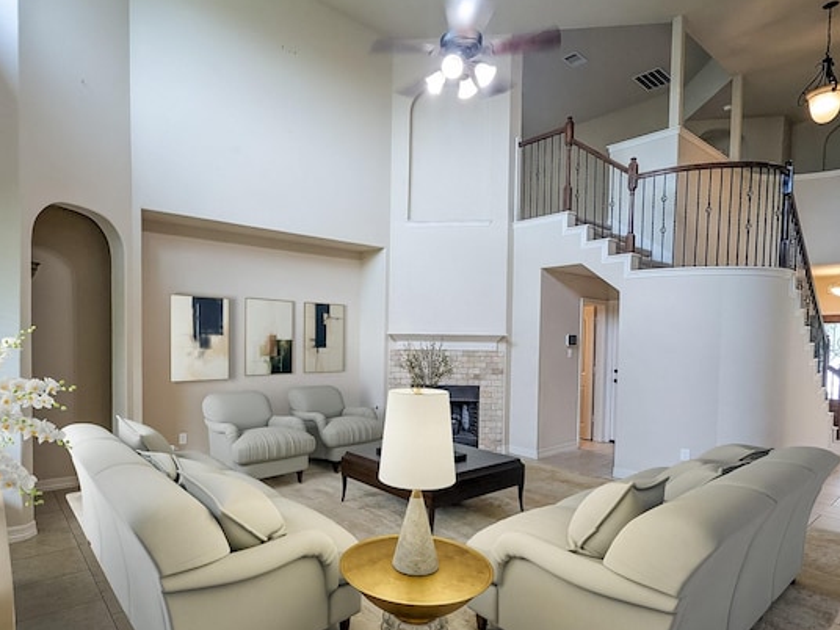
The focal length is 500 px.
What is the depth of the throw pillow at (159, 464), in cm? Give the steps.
Endpoints: (138, 451), (178, 479)
True span ≈ 25.5 cm
Span in the image = √((178 − 138)² + (479 − 451)²) = 49 px
Depth = focal length × true span / span in the image = 500 × 25.5 / 49 = 260.2 cm
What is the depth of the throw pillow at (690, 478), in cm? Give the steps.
Endpoints: (663, 495), (724, 466)
True span ≈ 35.6 cm
Span in the image = √((724 − 663)² + (495 − 466)²) = 68 px
Depth = focal length × true span / span in the image = 500 × 35.6 / 68 = 261.8 cm
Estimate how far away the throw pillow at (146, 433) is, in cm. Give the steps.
Endpoints: (115, 428), (173, 448)
True span ≈ 38.8 cm
Span in the image = √((173 − 115)² + (448 − 428)²) = 61 px
Depth = focal length × true span / span in the image = 500 × 38.8 / 61 = 318.0 cm
